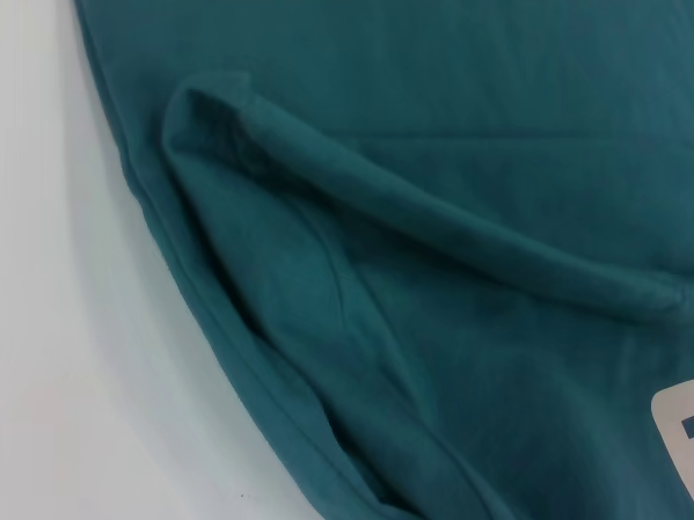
(1) I need to know which of the surface at (12, 133) and the surface at (546, 243) is farther from the camera.
Solution: surface at (546, 243)
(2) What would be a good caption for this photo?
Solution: A rumpled piece of teal fabric lies on a plain white surface.
(3) Could you estimate how far the surface at (484, 417) is from the camera, in inches?
Solution: 9.1
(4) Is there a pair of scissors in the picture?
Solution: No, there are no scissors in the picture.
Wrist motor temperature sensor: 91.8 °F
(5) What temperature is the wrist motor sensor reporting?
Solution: The wrist motor sensor is reporting 91.8 °F.
(6) Along the viewing direction, how far away is the surface at (202, 174), in inches?
Solution: 8.7
(7) Does the rolled fold ridge seen at (444, 221) lie beyond 7 inches of the camera?
Solution: Yes
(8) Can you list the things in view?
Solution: A folded teal cloth, a white surface, and part of a pale object with a dark mark at the right edge.
